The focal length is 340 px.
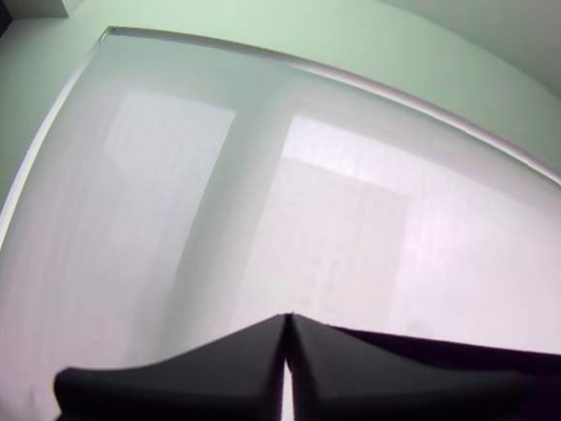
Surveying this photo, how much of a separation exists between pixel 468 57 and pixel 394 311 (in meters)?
0.847

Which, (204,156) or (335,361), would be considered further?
(204,156)

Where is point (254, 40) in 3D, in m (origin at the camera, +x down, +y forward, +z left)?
(-0.460, 0.824, 0.070)

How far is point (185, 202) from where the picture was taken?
0.693 meters

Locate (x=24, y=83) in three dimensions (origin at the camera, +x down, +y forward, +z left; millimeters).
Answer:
(-406, 753, 777)

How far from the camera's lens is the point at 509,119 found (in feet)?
2.721

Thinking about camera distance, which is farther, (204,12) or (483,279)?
(204,12)

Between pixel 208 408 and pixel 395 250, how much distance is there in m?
0.709

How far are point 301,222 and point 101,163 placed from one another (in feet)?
1.584

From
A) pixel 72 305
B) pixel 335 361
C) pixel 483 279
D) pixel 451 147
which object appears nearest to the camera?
pixel 335 361

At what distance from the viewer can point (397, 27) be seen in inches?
35.25

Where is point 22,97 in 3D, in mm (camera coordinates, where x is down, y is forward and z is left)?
(-349, 736, 757)

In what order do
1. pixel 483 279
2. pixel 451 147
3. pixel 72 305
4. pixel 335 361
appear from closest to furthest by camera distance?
pixel 335 361 → pixel 72 305 → pixel 483 279 → pixel 451 147

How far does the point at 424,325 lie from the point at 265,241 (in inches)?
15.28

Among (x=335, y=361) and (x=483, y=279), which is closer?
(x=335, y=361)

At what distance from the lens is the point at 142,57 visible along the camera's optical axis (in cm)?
81.0

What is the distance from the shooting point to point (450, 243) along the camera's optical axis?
0.709 meters

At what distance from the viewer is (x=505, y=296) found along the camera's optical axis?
0.677m

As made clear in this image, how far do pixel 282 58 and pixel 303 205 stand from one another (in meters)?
0.408

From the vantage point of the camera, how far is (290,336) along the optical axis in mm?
88

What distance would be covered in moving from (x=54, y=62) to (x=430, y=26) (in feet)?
3.927

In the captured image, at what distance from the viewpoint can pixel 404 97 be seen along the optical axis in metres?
0.818

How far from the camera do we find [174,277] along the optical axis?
2.113 ft
